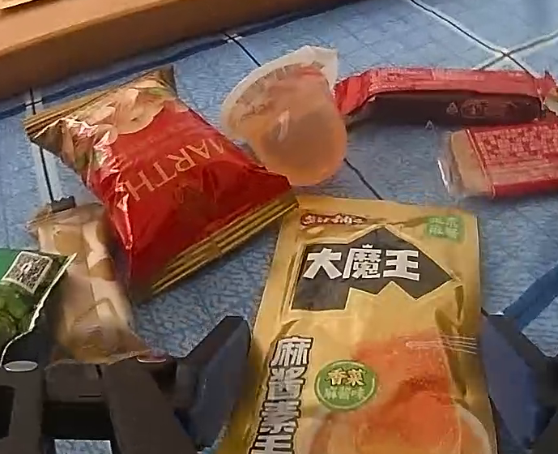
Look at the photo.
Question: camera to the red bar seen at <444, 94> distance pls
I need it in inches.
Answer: around 9.0 in

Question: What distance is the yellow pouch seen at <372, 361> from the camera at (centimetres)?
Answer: around 14.7 cm

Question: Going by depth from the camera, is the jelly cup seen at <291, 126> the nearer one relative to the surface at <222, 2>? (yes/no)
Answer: yes

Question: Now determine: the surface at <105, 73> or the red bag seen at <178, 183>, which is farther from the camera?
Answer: the surface at <105, 73>

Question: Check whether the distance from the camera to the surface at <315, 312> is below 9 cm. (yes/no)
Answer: no

